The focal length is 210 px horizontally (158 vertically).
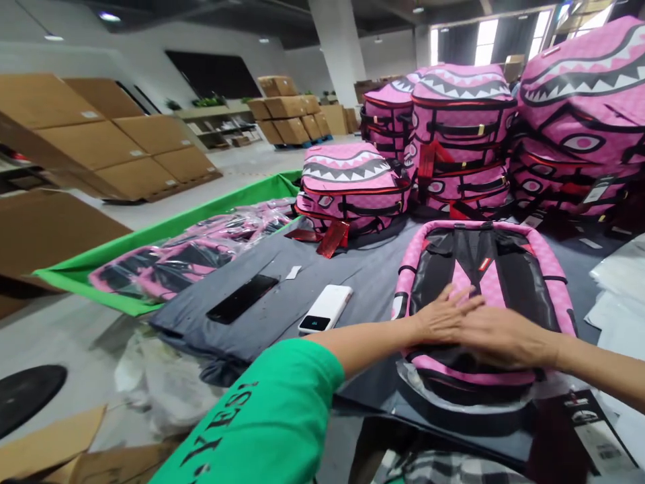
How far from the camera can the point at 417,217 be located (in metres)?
0.756

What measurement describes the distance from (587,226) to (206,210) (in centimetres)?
239.0

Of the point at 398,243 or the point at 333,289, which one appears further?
the point at 398,243

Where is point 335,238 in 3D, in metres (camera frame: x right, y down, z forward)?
(0.045, -0.016, 0.693)

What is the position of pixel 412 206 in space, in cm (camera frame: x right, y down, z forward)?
(36.2, -20.1, 81.6)

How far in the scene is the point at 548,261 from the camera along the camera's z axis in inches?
12.19

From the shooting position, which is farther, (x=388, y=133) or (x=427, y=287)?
(x=388, y=133)

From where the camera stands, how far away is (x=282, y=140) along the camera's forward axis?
5912 mm

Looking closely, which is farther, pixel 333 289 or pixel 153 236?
pixel 153 236

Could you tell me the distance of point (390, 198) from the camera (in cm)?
61.9

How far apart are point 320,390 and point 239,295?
0.528 meters

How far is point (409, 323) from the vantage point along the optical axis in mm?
327

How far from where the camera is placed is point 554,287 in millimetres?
268

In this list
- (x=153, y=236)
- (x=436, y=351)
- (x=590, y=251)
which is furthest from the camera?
(x=153, y=236)

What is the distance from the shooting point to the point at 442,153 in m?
0.554

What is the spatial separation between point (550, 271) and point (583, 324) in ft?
0.529

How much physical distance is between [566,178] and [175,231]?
2.224 metres

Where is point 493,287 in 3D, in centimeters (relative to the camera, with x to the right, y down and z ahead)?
(33.0, 12.3, 33.2)

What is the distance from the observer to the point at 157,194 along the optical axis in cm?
473.0

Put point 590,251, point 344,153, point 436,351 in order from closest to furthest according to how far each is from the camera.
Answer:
1. point 436,351
2. point 590,251
3. point 344,153

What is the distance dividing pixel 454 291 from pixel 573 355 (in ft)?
0.715

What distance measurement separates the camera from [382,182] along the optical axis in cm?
73.3

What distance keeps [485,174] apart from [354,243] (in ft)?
1.705
